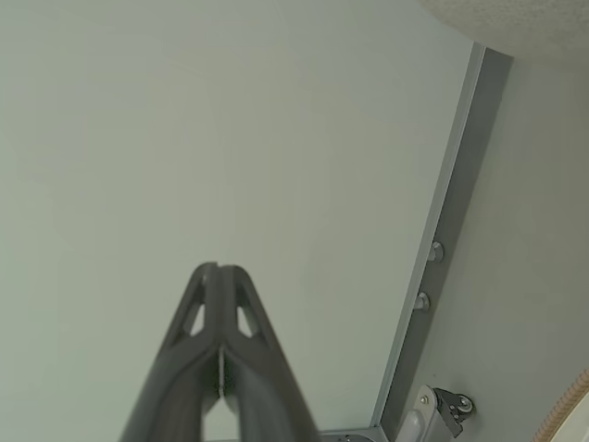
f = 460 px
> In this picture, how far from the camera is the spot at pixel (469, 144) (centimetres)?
78.9 centimetres.
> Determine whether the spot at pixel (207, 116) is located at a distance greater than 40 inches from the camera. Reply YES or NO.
NO.
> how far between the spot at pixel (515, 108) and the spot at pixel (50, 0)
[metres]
0.632 metres.
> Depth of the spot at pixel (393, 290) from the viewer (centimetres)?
82.0 centimetres.
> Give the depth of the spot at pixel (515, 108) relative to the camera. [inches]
27.7 inches.
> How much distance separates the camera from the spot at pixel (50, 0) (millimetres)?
499 millimetres.
